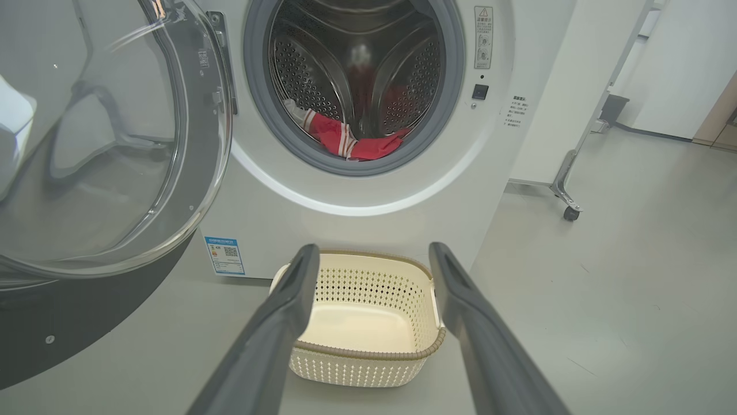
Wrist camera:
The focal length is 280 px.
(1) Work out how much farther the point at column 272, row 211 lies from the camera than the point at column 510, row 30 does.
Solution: That's about 15.5 cm.
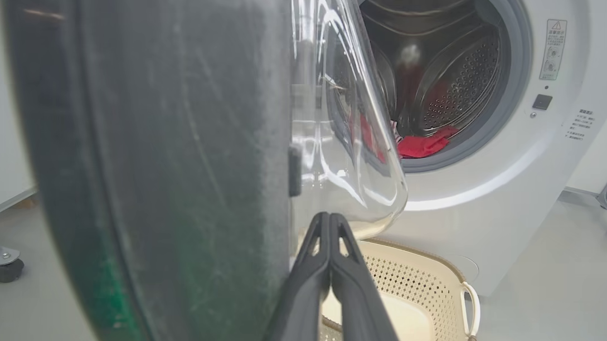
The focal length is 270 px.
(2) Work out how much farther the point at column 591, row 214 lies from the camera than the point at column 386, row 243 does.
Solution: That's about 39.3 cm.
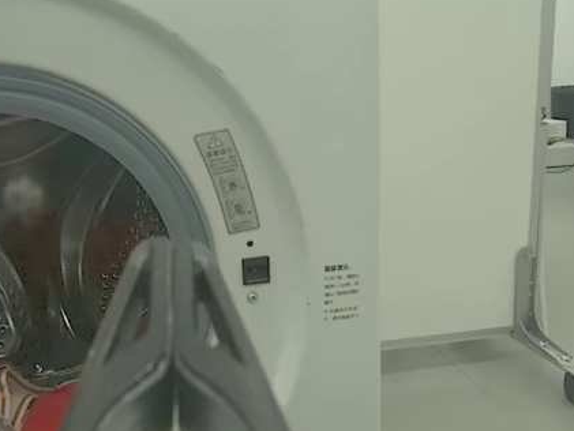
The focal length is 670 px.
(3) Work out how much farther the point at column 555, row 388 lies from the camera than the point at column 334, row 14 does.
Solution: That's about 84.3 cm.
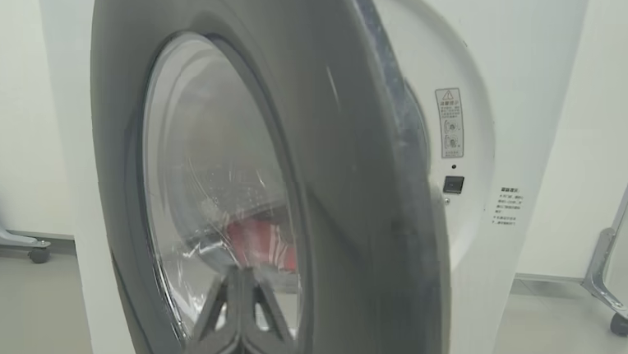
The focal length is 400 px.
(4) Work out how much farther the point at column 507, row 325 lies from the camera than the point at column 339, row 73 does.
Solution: That's about 97.6 cm.
